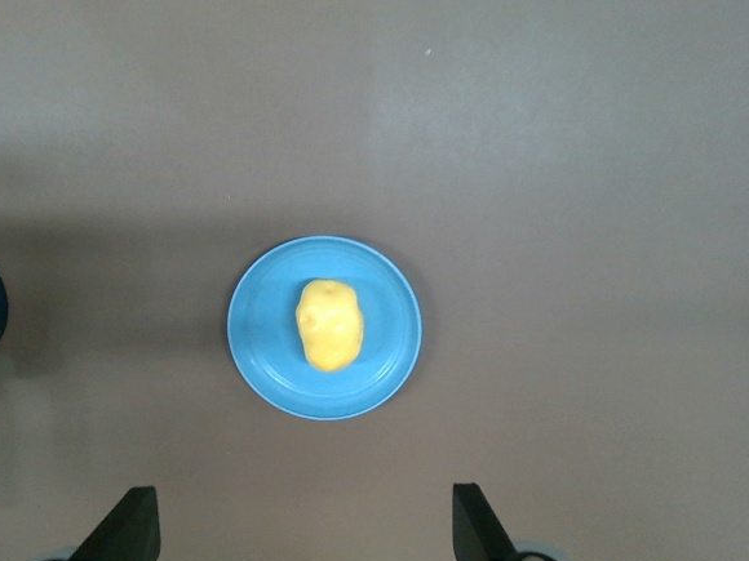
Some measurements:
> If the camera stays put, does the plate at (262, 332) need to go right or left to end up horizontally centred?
right
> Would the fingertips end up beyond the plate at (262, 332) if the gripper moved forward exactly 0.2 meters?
no
